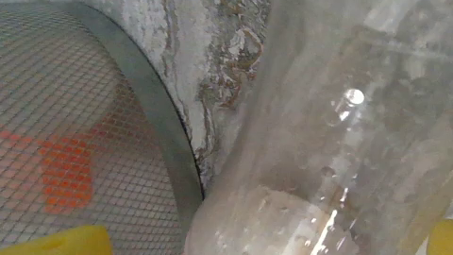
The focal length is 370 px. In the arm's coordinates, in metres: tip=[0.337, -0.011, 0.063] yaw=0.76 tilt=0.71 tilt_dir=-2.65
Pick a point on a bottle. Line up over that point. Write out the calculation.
Bottle: pixel (413, 54)
Going straight down, the gripper lands at: (356, 172)
Error right in the picture ≈ 0.016 m
Error up in the picture ≈ 0.043 m
Picture right, in the arm's axes = (cos(yaw), sin(yaw)) = (cos(0.76), sin(0.76)) = (0.725, 0.689)
Picture up, in the arm's axes = (-sin(yaw), cos(yaw)) = (-0.689, 0.725)
Move = error right · picture right + error up · picture up = 0.016 · (0.725, 0.689) + 0.043 · (-0.689, 0.725) = (-0.018, 0.042) m
Target = tip + move = (0.337, -0.011) + (-0.018, 0.042) = (0.319, 0.031) m
Length of the move = √((-0.018)² + 0.042²) = 0.046 m
Lined up before moving (within 0.02 m)? 0.046 ≥ 0.02, so no
